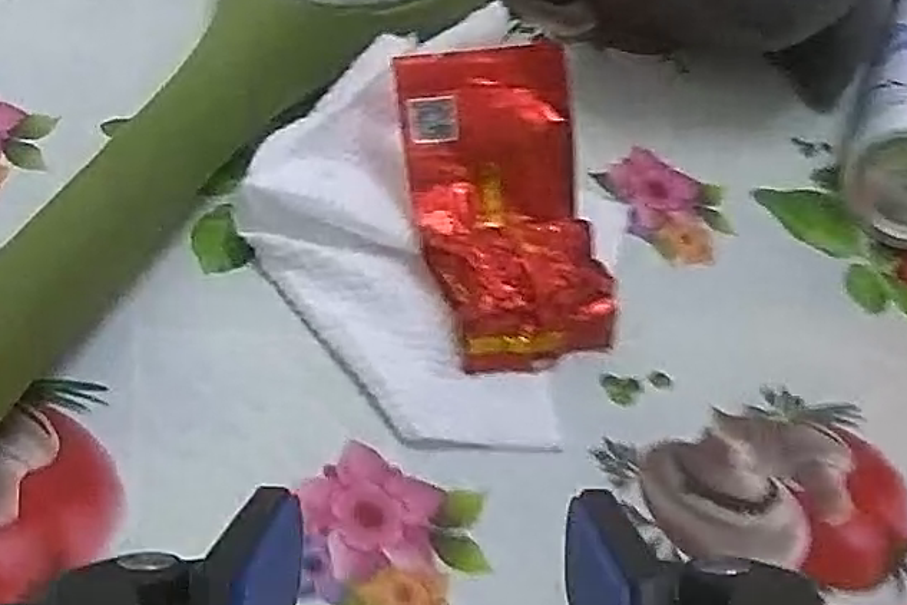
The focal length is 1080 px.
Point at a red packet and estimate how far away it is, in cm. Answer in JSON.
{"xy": [482, 118], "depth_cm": 33.8}
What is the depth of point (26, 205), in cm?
30.9
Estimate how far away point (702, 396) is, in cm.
34.0
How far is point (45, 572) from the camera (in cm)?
23.5
